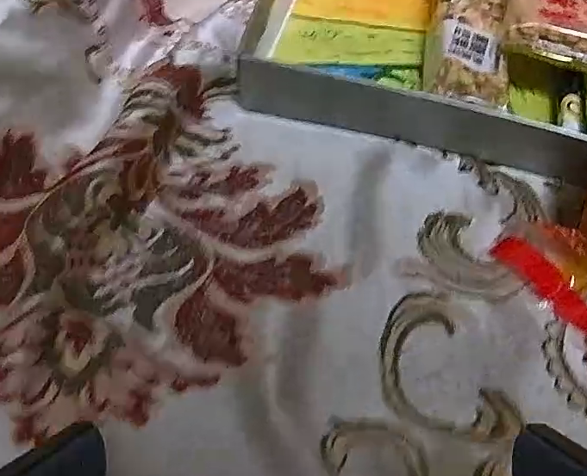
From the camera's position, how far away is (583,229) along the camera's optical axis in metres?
0.25

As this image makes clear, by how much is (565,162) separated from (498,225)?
2.22 inches

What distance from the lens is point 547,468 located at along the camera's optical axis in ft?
0.38

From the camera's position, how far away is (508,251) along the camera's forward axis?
253 millimetres

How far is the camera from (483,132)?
0.29 meters

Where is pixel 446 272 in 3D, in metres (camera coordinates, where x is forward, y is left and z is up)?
(0.241, -0.059, -0.013)

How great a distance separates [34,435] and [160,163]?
0.13 m

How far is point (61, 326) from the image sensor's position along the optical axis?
0.19 meters

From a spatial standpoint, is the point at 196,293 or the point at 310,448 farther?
the point at 196,293

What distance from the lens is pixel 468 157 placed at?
0.975 ft

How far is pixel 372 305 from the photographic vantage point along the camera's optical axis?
222mm

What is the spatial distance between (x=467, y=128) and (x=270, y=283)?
5.10 inches

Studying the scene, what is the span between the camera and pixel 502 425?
0.19 metres

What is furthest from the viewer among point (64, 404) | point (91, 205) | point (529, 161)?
point (529, 161)

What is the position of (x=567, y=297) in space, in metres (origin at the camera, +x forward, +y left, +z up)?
(0.236, -0.108, -0.023)

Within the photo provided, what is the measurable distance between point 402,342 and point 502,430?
1.81 inches

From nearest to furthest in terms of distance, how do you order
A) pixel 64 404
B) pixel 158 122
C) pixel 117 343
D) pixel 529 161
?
1. pixel 64 404
2. pixel 117 343
3. pixel 158 122
4. pixel 529 161

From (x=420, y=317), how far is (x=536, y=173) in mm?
121

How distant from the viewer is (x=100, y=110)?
29.5 centimetres

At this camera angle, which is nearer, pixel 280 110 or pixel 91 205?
pixel 91 205

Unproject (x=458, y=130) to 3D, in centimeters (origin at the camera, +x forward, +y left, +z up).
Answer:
(28.9, -7.7, 5.1)

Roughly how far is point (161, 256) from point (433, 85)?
16.0 centimetres

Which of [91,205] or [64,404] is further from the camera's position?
[91,205]
